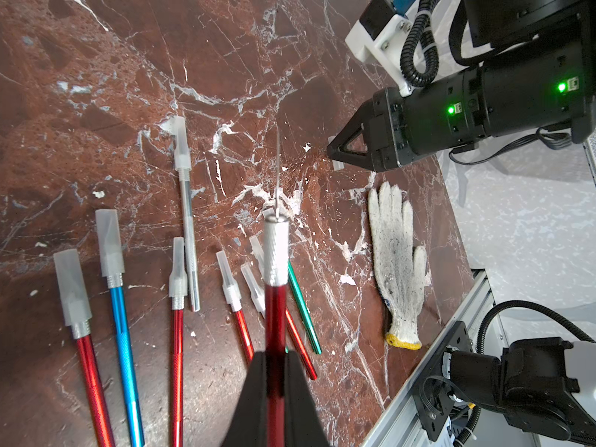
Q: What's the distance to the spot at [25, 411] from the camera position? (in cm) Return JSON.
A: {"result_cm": 11.9}
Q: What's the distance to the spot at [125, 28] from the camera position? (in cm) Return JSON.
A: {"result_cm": 18.8}
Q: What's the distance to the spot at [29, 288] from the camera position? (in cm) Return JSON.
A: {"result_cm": 12.8}
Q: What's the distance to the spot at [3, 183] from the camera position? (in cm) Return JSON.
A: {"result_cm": 12.8}
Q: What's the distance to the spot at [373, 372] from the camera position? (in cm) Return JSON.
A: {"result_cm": 30.9}
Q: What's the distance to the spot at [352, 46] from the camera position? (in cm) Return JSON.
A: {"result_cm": 25.8}
